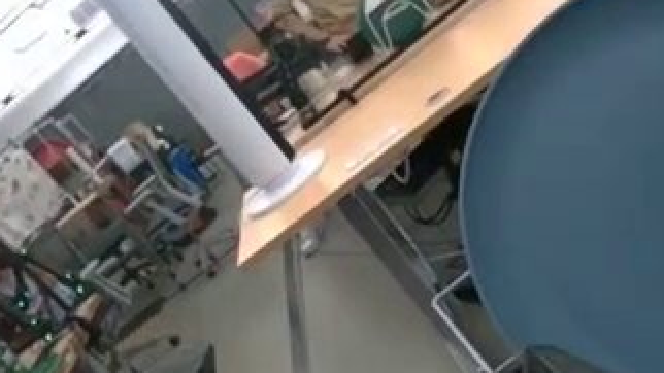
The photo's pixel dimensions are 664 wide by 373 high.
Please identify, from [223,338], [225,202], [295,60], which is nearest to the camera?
[295,60]

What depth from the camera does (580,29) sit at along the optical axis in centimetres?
38.0

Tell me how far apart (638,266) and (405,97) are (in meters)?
1.660

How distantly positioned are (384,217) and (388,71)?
630 millimetres

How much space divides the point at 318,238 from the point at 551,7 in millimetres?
2301

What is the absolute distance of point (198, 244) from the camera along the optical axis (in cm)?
470.9

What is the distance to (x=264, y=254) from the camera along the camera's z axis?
5.624 feet

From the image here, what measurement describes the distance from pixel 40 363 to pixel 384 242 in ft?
5.248

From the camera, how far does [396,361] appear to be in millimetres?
2379

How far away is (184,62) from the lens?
5.981 ft

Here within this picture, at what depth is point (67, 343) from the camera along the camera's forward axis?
8.692 feet

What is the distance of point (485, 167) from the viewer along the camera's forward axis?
14.59 inches

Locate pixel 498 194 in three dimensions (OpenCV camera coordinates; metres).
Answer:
(0.090, 0.005, 0.367)

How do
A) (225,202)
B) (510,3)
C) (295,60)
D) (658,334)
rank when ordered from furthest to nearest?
(225,202) > (295,60) > (510,3) > (658,334)

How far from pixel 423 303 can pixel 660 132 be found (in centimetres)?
180.1

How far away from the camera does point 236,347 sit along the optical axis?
346.6 cm

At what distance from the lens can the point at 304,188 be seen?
189.6 centimetres

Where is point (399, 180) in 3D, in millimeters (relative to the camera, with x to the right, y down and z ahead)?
(220, -16, 2240)

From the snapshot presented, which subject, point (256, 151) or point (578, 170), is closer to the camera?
point (578, 170)

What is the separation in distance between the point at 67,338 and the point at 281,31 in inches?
64.54

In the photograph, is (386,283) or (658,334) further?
(386,283)

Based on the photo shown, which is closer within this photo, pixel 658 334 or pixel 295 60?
pixel 658 334

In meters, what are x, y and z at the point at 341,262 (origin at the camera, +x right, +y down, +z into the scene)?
(0.046, 0.405, 3.495)
